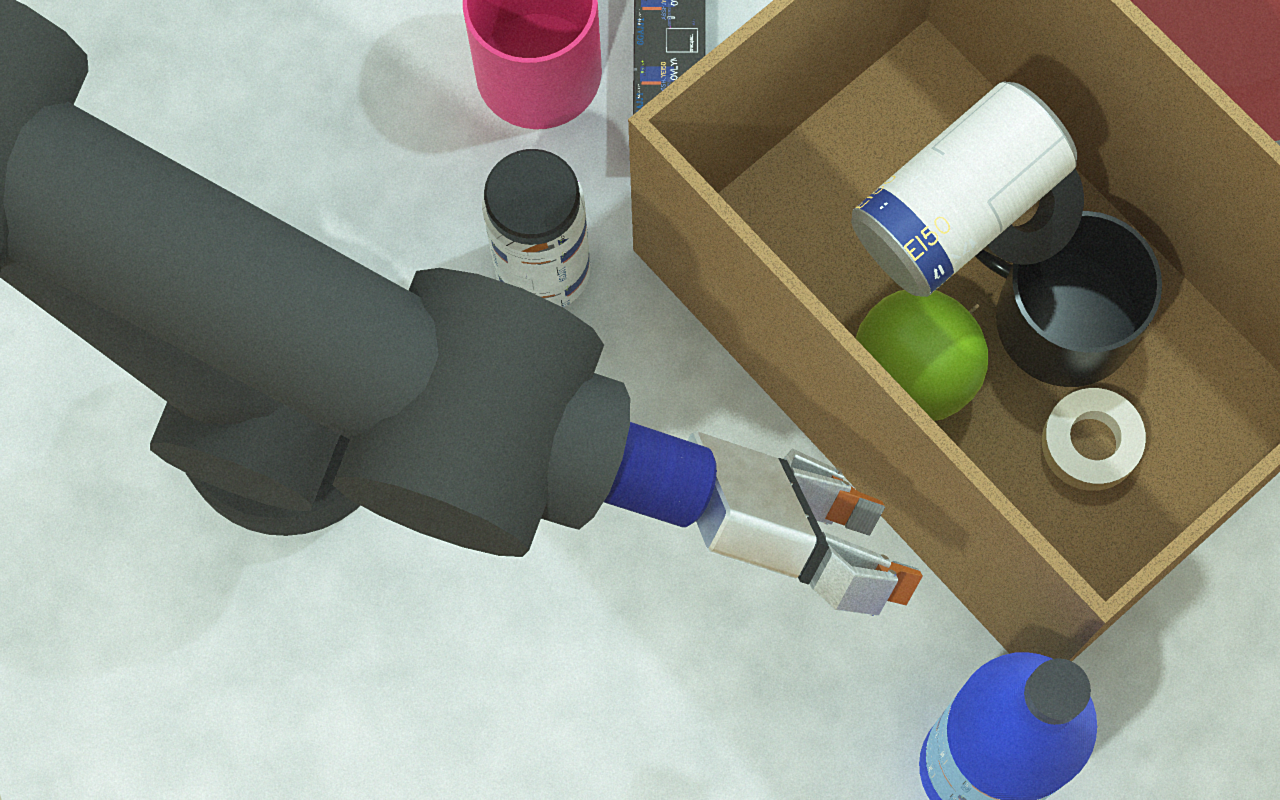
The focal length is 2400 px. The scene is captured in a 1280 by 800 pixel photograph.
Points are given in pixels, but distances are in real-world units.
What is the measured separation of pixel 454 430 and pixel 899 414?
0.28 meters

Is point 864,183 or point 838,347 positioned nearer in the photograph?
point 838,347

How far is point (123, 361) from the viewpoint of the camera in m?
1.29

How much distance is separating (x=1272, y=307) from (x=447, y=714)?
0.56m

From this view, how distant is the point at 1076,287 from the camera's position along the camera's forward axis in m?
1.53

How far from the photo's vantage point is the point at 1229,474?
4.929ft

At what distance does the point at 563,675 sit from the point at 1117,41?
0.50 m

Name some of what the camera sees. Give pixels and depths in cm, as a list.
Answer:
- bottle (1011, 732): 123.2 cm

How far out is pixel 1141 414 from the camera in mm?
1514

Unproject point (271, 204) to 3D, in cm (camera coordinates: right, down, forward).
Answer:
(-24.0, -12.7, 156.1)

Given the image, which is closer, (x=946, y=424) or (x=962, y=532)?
(x=962, y=532)

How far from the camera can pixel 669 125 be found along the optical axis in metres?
1.37

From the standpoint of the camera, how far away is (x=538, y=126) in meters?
1.57

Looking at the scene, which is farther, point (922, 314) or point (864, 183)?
point (864, 183)

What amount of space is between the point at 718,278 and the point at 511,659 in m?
0.27

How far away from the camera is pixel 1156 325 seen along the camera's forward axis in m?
1.53

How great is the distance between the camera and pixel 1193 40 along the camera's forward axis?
1582 mm

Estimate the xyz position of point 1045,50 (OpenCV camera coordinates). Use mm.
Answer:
(249, -215, 1472)
